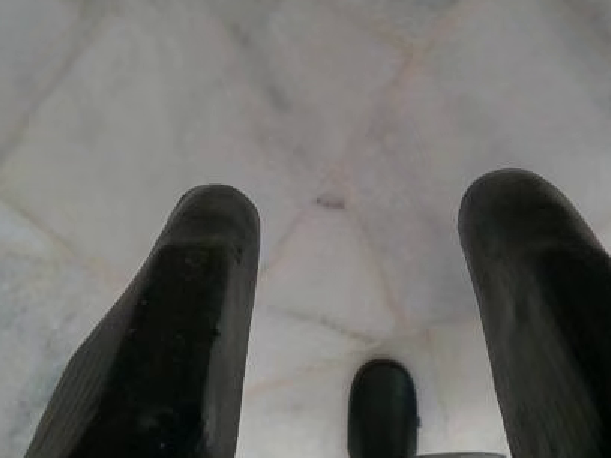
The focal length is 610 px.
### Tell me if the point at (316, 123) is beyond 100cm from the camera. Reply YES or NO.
NO.

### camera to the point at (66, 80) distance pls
68.2cm.

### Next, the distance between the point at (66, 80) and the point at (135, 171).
13.3cm.

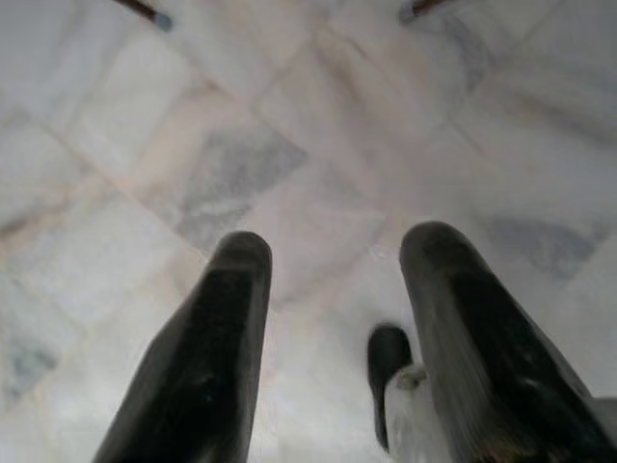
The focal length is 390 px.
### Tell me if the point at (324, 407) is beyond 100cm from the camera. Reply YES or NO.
NO.

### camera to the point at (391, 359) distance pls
59.4cm.

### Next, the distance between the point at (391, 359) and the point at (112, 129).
62.5cm.

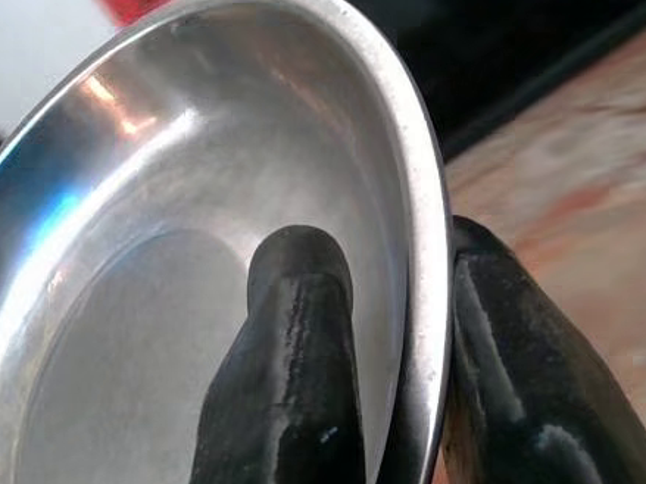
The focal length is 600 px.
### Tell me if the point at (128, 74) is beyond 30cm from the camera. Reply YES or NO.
NO.

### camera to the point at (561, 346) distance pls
6.5cm.

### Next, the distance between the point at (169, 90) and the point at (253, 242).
5.8cm.

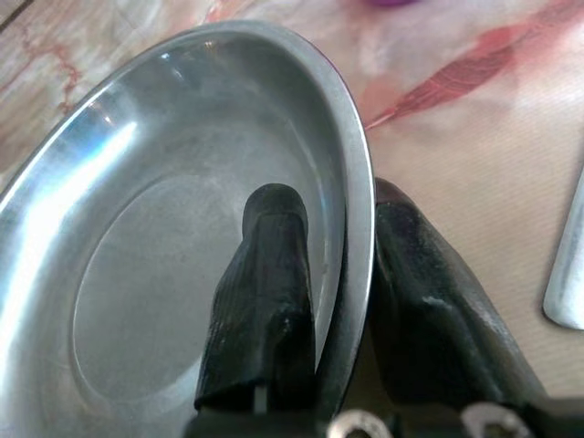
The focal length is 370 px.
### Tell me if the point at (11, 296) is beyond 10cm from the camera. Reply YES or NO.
YES.

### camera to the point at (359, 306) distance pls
6.3cm.

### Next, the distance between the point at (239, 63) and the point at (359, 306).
10.7cm.

